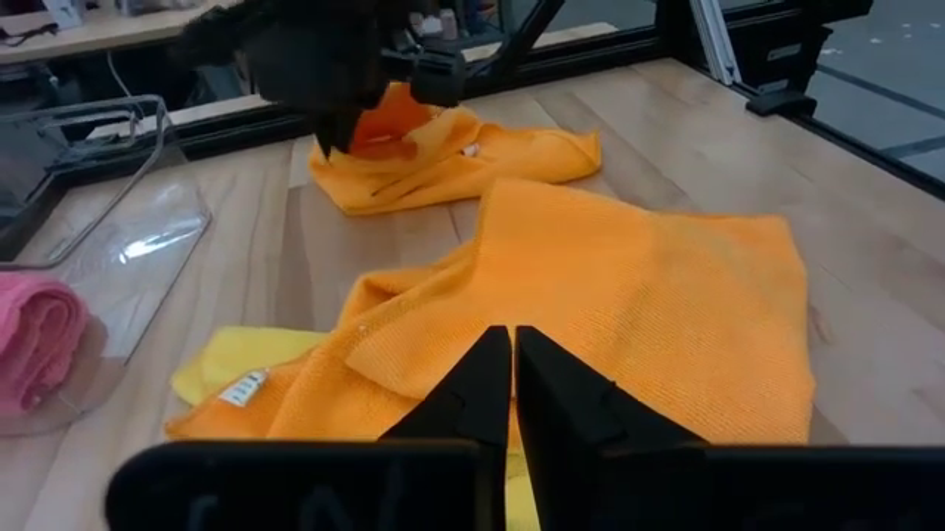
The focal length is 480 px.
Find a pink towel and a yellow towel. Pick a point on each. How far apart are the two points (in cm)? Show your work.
Pink towel: pixel (45, 311), depth ≈ 28.9 cm
Yellow towel: pixel (244, 348), depth ≈ 28.0 cm
Difference across the image ≈ 12.9 cm
Depth difference = 28.9 - 28.0 = 0.9 cm
Distance = √(difference across the image² + depth difference²) = √(12.9² + 0.9²) = 12.9 cm
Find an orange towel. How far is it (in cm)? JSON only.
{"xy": [428, 155], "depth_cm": 39.5}
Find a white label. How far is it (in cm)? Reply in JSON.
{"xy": [238, 396], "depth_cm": 23.4}
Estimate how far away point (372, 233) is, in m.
0.387
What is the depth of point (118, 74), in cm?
171.9
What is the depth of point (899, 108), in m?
2.188
